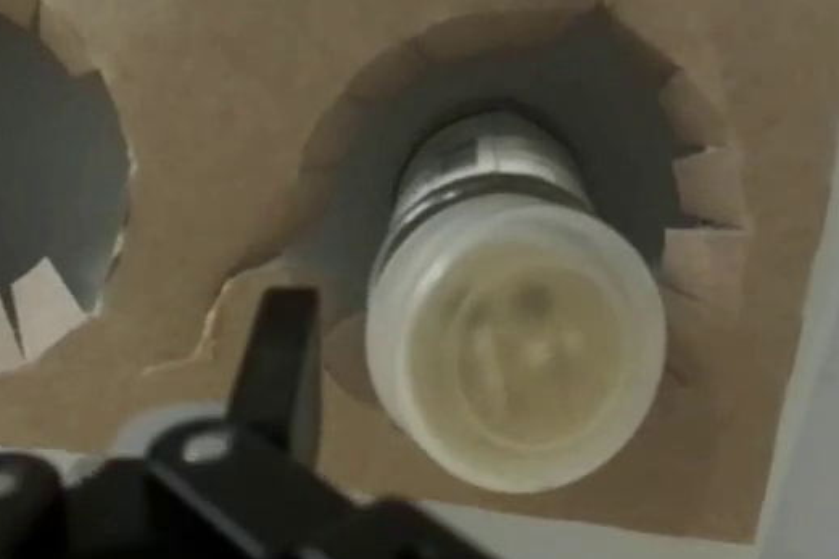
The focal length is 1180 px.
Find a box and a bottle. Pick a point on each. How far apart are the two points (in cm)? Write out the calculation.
Box: at (206, 124), depth ≈ 20.9 cm
Bottle: at (512, 310), depth ≈ 17.8 cm
Offset in the image plane ≈ 6.0 cm
Depth offset = 20.9 − 17.8 = 3.1 cm
Distance = √(offset in the image plane² + depth offset²) = √(6.0² + 3.1²) = 6.8 cm
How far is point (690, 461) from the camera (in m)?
0.22
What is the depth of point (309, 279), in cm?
21.7
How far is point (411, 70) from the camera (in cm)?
21.2
